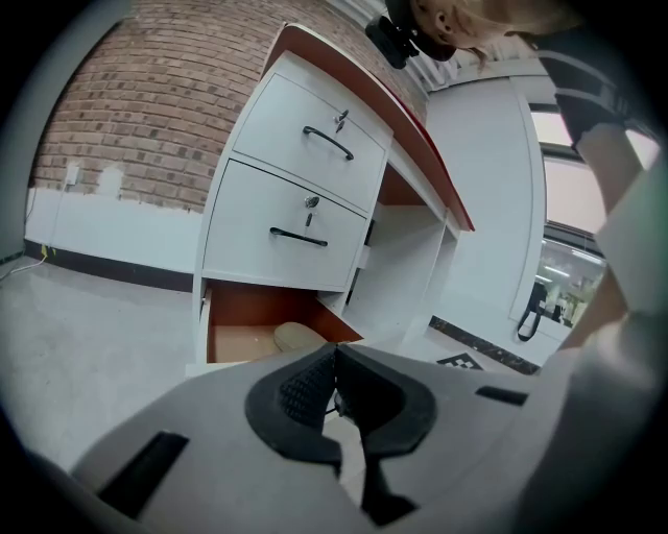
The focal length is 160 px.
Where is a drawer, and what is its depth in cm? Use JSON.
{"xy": [256, 200], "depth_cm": 22.5}
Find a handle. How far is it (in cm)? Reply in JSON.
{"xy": [307, 128], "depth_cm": 21.9}
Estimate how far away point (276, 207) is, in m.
0.245
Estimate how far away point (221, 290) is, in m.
0.284
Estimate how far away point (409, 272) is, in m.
0.777
